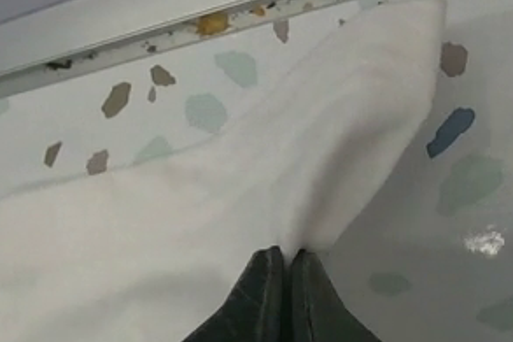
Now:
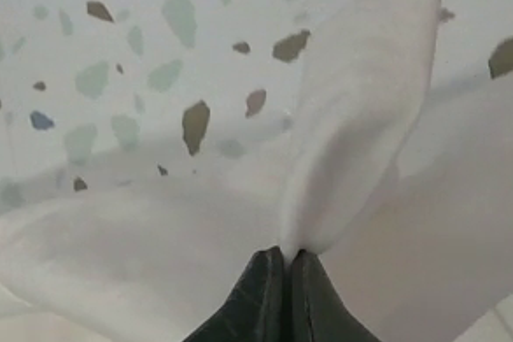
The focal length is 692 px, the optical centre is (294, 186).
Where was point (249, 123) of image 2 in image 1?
out of view
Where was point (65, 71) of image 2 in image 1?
out of view
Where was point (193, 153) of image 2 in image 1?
out of view
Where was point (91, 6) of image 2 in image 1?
out of view
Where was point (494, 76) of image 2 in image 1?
out of view
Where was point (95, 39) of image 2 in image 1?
out of view
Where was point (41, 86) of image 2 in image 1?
out of view
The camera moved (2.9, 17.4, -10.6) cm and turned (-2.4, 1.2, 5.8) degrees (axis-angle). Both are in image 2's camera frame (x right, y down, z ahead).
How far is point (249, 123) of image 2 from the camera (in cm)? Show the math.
In image 1: out of view, so can't triangulate
Estimated depth ≈ 30.9 cm
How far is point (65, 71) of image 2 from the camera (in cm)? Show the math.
In image 1: out of view, so can't triangulate
Estimated depth ≈ 34.7 cm
